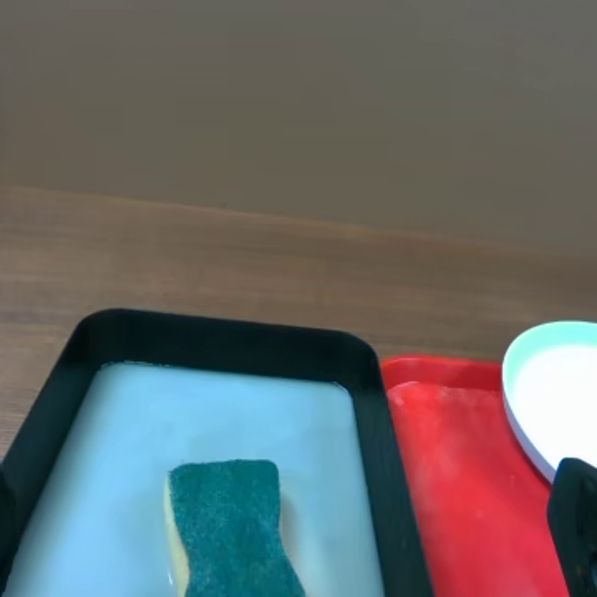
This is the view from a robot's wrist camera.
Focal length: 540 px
Gripper-view vertical move to the sponge: Down.
axial distance tip to the sponge: 11.2 cm.
lateral move to align with the sponge: 2.8 cm to the left.
